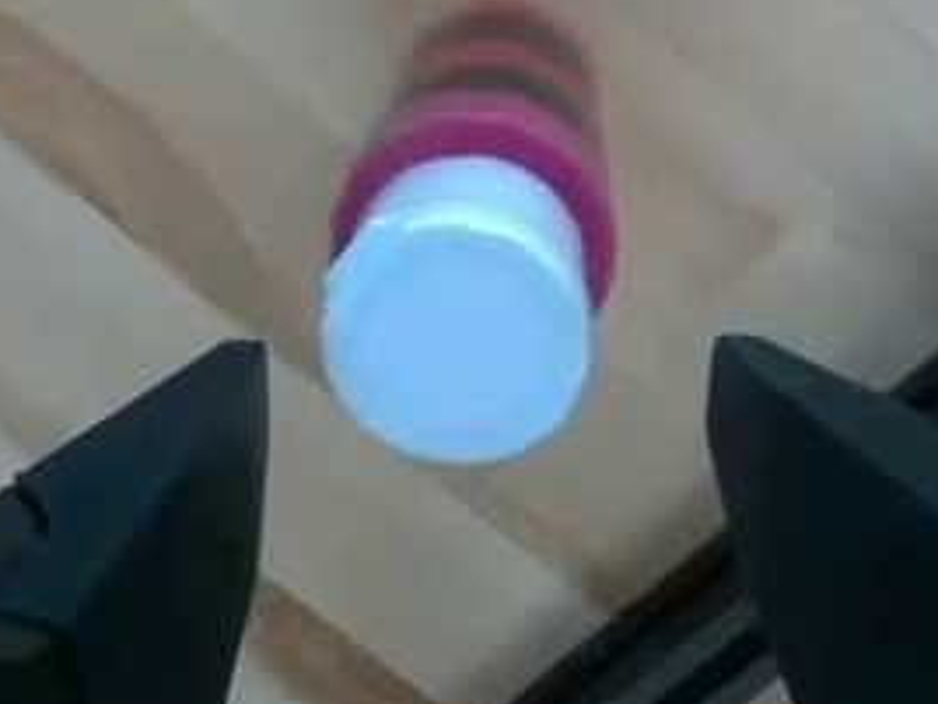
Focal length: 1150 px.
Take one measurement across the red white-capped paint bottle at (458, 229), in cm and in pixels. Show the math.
Real size ≈ 3.2 cm
Edges: (334, 216), (612, 247)
Size in the image = √((612 − 334)² + (247 − 216)²) = 280 px
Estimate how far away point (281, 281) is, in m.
0.220
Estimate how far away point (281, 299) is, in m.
0.221
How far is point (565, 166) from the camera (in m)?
0.128
